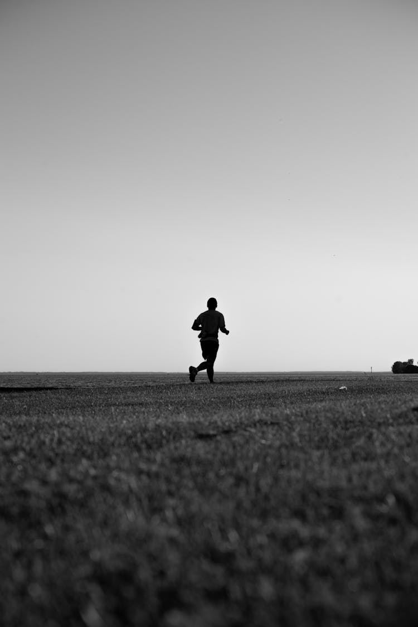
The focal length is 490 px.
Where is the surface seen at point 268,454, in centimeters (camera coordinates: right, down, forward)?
(58, 137, 480)

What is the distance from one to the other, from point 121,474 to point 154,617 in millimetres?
2126

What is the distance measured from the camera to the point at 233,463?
447 centimetres

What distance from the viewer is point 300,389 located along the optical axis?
15766mm

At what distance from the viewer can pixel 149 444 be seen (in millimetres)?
5586

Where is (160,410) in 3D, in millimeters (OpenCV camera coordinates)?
(-971, 1936, 9789)

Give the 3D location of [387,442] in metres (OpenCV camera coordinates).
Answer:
(1.87, 1.35, 5.14)

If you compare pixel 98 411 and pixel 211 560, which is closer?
pixel 211 560

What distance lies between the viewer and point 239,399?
12.5 meters

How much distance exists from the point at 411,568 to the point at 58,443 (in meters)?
4.38

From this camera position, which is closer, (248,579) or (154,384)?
(248,579)

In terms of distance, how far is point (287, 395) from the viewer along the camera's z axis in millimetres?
13422

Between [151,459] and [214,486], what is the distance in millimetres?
1120

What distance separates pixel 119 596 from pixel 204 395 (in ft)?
37.6

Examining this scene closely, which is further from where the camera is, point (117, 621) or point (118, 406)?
point (118, 406)

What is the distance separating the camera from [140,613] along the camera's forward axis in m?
2.20

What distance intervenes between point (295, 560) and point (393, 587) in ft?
1.58

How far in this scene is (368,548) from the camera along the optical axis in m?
2.64

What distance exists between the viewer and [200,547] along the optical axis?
2.81m

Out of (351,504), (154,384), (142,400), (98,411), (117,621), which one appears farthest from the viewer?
(154,384)

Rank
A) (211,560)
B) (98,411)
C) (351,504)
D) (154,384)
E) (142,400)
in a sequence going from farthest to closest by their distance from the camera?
(154,384)
(142,400)
(98,411)
(351,504)
(211,560)

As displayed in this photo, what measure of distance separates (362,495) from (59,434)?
427 cm

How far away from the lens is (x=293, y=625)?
2.06 meters
